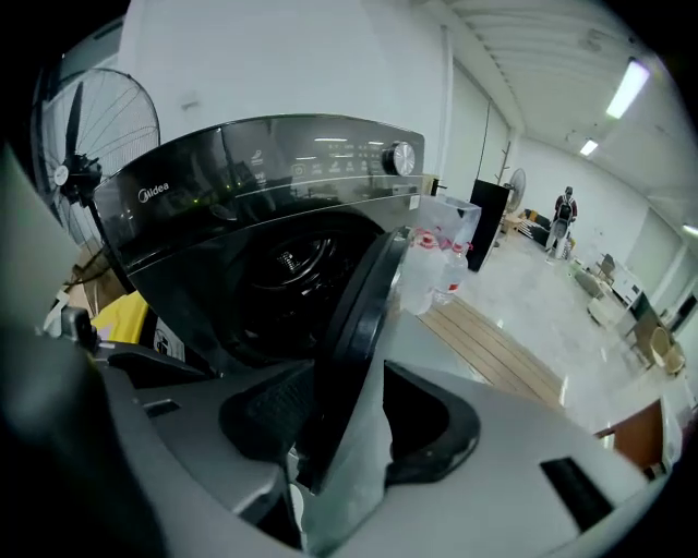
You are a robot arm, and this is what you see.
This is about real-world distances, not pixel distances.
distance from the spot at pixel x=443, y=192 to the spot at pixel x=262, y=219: 1928 mm
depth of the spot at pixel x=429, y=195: 1406 mm
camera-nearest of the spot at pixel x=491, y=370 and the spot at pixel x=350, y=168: The spot at pixel x=350, y=168
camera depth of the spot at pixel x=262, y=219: 197 mm
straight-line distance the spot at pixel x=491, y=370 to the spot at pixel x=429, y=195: 1524 mm
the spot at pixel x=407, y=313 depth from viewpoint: 1031 mm
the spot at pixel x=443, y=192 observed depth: 1506 mm
